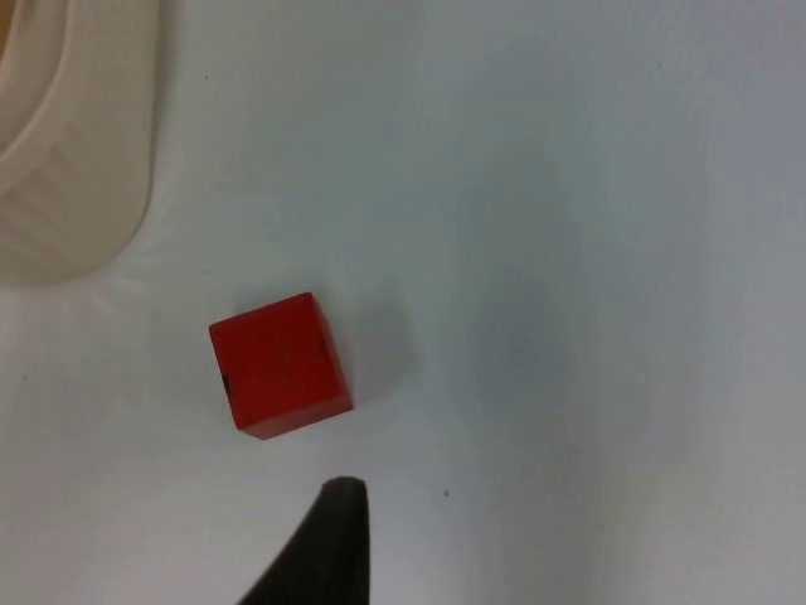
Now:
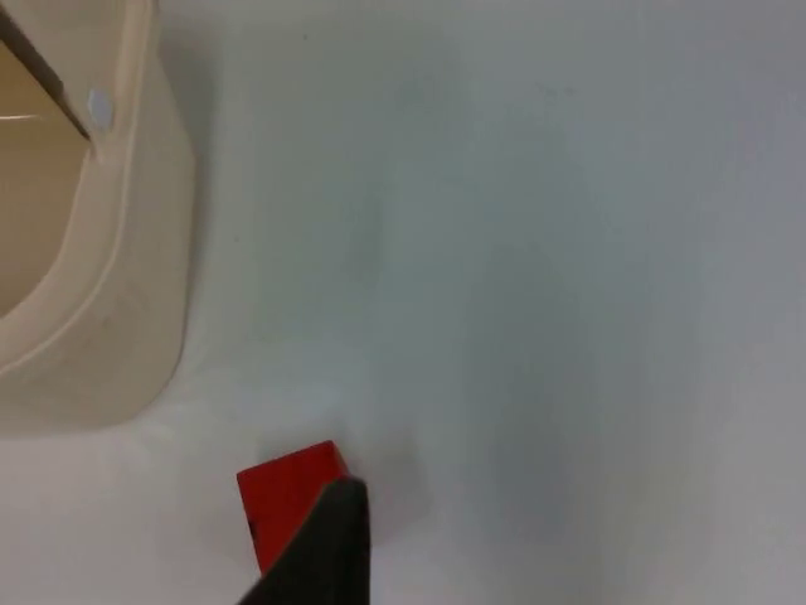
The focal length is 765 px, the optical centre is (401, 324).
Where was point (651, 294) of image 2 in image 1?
[659, 141]
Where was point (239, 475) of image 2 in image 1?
[212, 328]
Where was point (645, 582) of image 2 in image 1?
[634, 440]
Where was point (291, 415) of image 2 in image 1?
[268, 268]
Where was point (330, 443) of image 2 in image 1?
[310, 295]
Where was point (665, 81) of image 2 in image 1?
out of view
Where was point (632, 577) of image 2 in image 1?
[621, 435]
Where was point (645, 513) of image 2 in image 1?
[638, 372]
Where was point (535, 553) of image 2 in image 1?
[522, 411]
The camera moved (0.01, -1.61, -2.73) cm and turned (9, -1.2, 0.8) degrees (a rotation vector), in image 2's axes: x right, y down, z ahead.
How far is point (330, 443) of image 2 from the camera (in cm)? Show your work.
Same point in image 1: (310, 295)
Lens distortion: small
Without the rotation = (310, 295) rotated by (-9, 1.2, -0.8) degrees = (326, 417)
Shift in y = 417 - 443 = -26 px
Pixels from centre = 417 - 324 = 93 px
Depth = (focal length * move down - pixels from centre * move ahead) / shift = (765 * (-1.61) - 93 * (-2.73)) / (-26) = (-1231.65 - (-253.89)) / (-26) = -977.76 / (-26) = 37.6 cm
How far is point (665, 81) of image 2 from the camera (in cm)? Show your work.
Same point in image 1: out of view, so can't triangulate
Estimated depth ~ 50.0 cm
